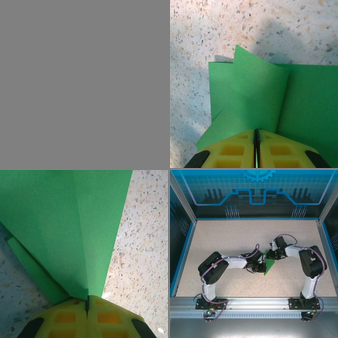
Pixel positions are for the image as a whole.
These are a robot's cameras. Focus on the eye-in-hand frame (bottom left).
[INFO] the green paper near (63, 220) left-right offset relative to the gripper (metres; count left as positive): +0.013
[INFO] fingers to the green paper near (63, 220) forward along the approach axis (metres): 0.005
